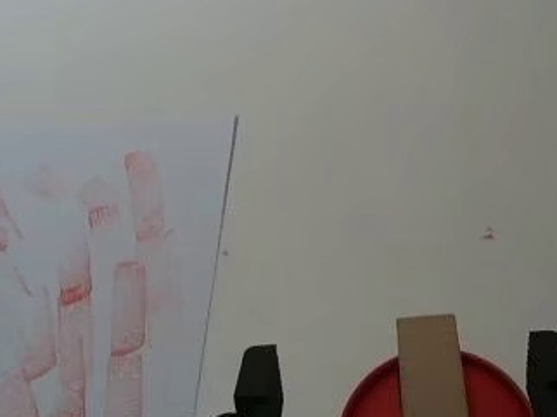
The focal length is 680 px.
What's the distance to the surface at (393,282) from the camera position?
271 mm
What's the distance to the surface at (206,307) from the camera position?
281 mm
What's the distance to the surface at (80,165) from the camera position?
339 mm
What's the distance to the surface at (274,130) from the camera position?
331 mm
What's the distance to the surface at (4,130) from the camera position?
362 mm
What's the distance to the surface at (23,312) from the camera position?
295 mm
